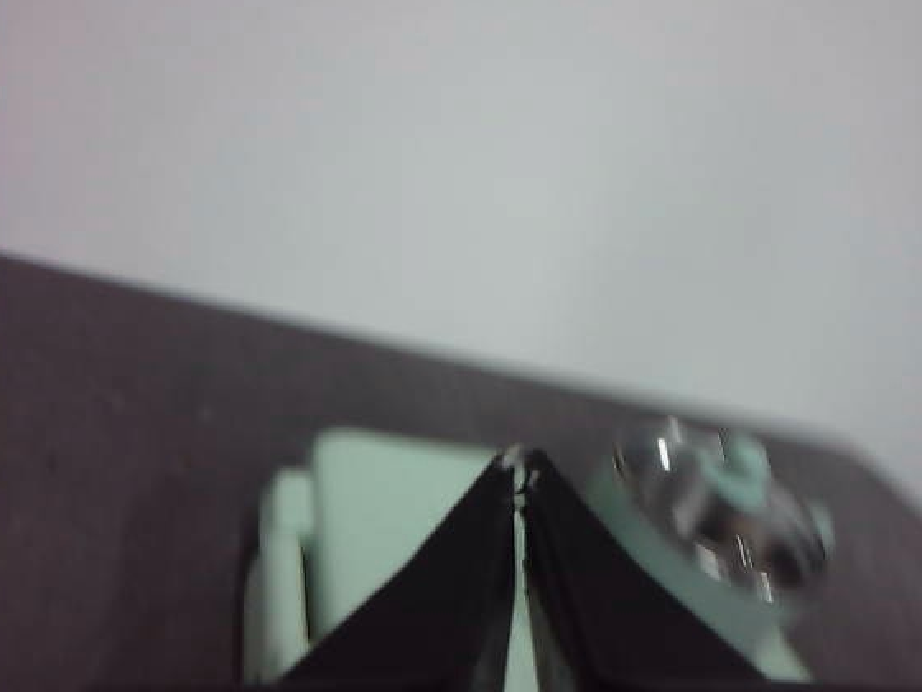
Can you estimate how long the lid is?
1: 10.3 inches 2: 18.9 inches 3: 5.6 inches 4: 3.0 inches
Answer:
3: 5.6 inches
